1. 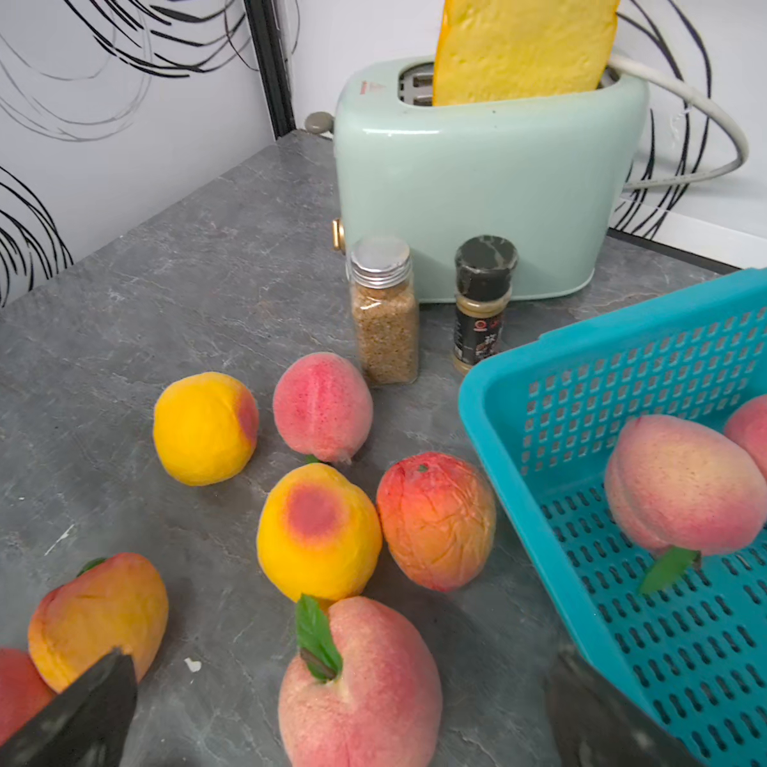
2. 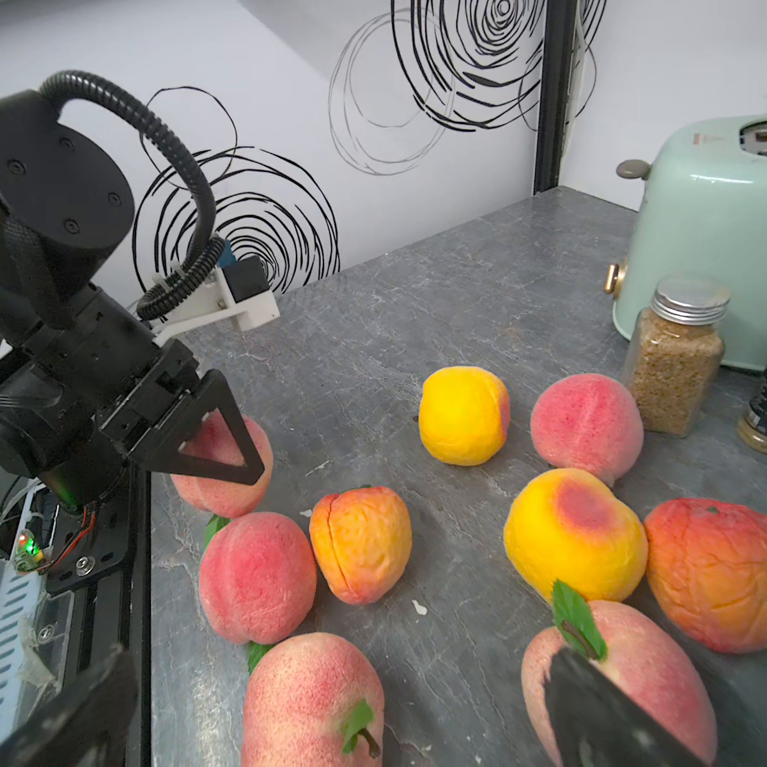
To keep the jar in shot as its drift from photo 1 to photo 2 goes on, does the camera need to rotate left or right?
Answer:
right
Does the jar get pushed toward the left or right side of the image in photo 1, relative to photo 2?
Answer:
left
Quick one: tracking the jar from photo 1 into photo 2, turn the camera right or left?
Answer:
right
